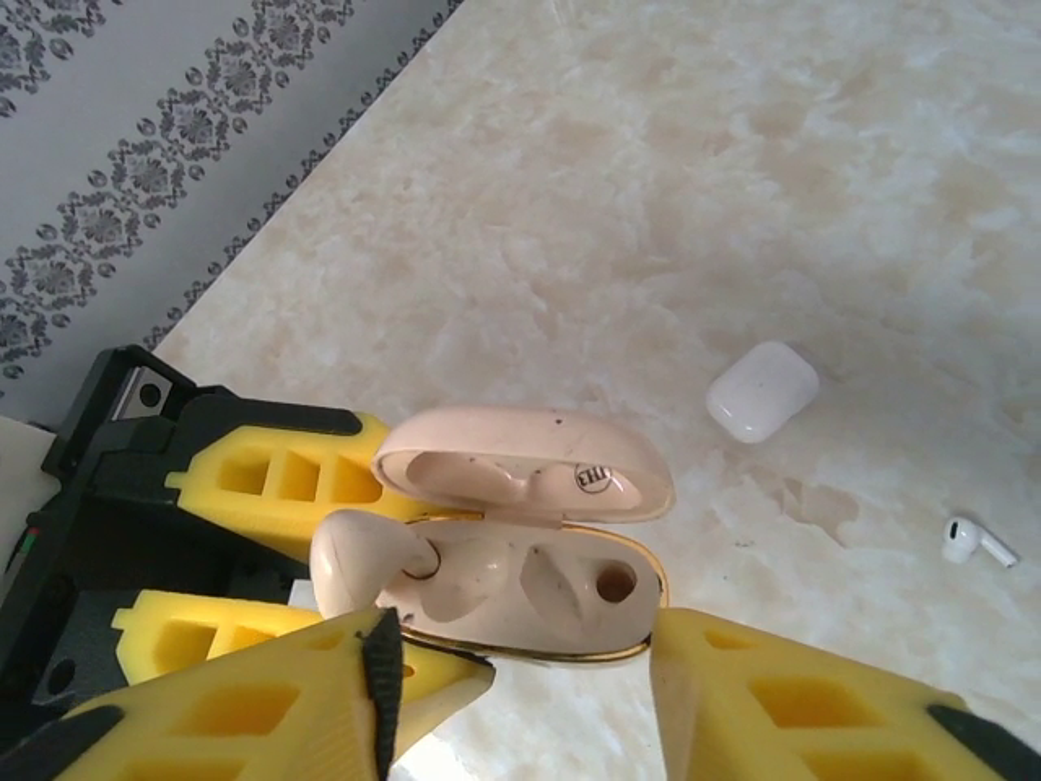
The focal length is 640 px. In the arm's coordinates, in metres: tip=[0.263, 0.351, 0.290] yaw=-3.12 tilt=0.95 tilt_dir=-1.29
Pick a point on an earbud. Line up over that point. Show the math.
Earbud: pixel (976, 542)
Where the gripper would land: (553, 646)
Gap right in the image ≈ 0.139 m
Gap up in the image ≈ 0.061 m
Image right, in the arm's axes = (cos(yaw), sin(yaw)) = (cos(-3.12), sin(-3.12)) = (-1.000, -0.022)
Image up, in the arm's axes = (-sin(yaw), cos(yaw)) = (0.022, -1.000)
Move = gap right · image right + gap up · image up = 0.139 · (-1.000, -0.022) + 0.061 · (0.022, -1.000) = (-0.138, -0.064) m
Target = tip + move = (0.263, 0.351) + (-0.138, -0.064) = (0.125, 0.287) m
Distance to move = √((-0.138)² + (-0.064)²) = 0.152 m
Already lined up (within 0.02 m)? 0.152 ≥ 0.02, so no
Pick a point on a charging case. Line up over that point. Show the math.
Charging case: pixel (760, 392)
Where the gripper would land: (553, 646)
Gap right in the image ≈ 0.053 m
Gap up in the image ≈ 0.150 m
Image right, in the arm's axes = (cos(yaw), sin(yaw)) = (cos(-3.12), sin(-3.12)) = (-1.000, -0.022)
Image up, in the arm's axes = (-sin(yaw), cos(yaw)) = (0.022, -1.000)
Move = gap right · image right + gap up · image up = 0.053 · (-1.000, -0.022) + 0.150 · (0.022, -1.000) = (-0.050, -0.151) m
Target = tip + move = (0.263, 0.351) + (-0.050, -0.151) = (0.213, 0.200) m
Distance to move = √((-0.050)² + (-0.151)²) = 0.159 m
Already lined up (within 0.02 m)? 0.159 ≥ 0.02, so no
